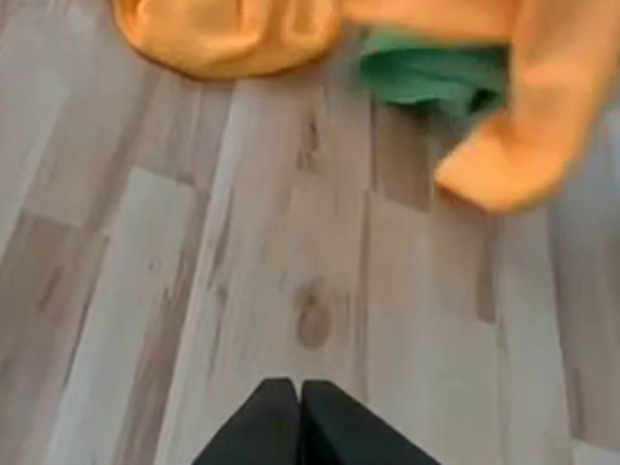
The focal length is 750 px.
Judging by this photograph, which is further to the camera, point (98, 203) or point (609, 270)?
point (609, 270)

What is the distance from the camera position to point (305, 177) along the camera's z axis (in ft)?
1.435

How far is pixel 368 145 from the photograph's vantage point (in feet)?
1.564

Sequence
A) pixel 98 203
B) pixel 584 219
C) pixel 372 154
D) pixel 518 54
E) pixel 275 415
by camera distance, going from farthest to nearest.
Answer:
pixel 584 219 > pixel 372 154 > pixel 518 54 > pixel 98 203 > pixel 275 415

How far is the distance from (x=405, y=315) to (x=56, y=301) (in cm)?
18.5

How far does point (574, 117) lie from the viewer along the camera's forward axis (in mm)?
426

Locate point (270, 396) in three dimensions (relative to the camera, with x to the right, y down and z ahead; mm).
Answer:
(-5, 21, 96)

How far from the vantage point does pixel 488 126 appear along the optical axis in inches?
18.19

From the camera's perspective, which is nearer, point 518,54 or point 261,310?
point 261,310

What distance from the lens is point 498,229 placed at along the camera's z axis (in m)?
0.484

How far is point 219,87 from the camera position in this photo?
0.450 m

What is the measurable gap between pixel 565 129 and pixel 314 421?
14.80 inches

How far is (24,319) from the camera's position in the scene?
31.7 cm

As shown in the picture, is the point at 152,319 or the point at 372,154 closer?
the point at 152,319

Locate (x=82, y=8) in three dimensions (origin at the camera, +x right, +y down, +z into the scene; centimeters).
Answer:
(-13.3, -13.1, 43.8)

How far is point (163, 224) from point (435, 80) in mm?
206

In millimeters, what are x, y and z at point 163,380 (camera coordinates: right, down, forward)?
(-66, 66, 329)

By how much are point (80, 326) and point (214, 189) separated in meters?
0.114

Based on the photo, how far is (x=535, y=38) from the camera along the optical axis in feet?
1.363

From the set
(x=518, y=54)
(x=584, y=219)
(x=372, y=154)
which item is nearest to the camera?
(x=518, y=54)

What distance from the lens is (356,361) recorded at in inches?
15.00

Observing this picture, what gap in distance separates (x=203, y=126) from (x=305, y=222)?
0.079 meters

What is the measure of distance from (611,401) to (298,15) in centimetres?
29.5
